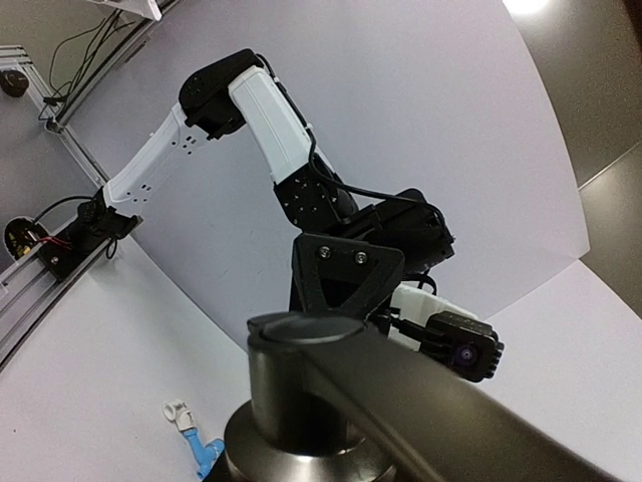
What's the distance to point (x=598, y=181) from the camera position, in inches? 40.9 inches
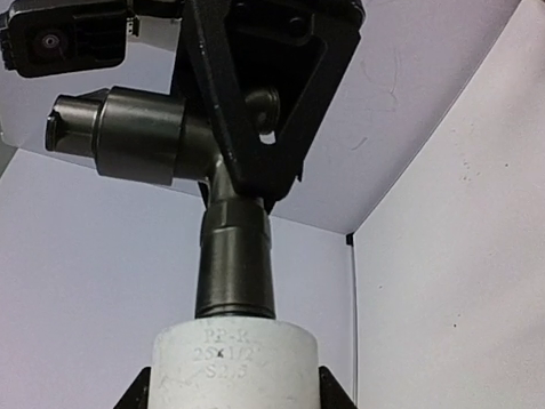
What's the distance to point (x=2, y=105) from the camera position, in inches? 30.3 inches
